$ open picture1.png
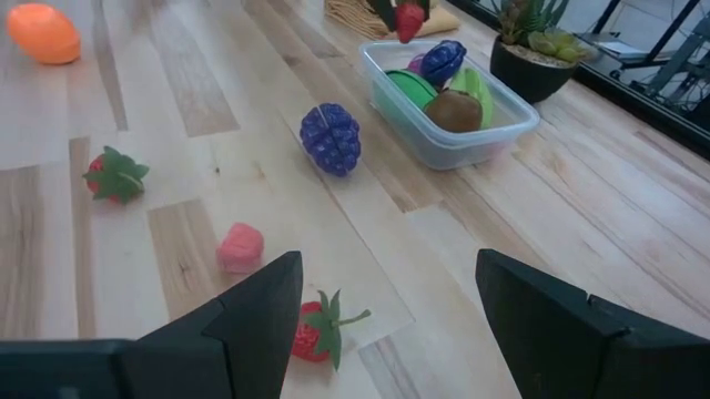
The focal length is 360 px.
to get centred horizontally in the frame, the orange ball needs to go right.
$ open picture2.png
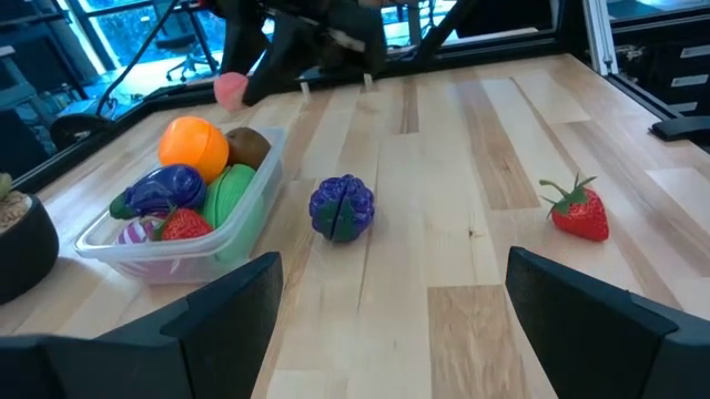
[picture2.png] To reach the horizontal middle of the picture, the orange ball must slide right.
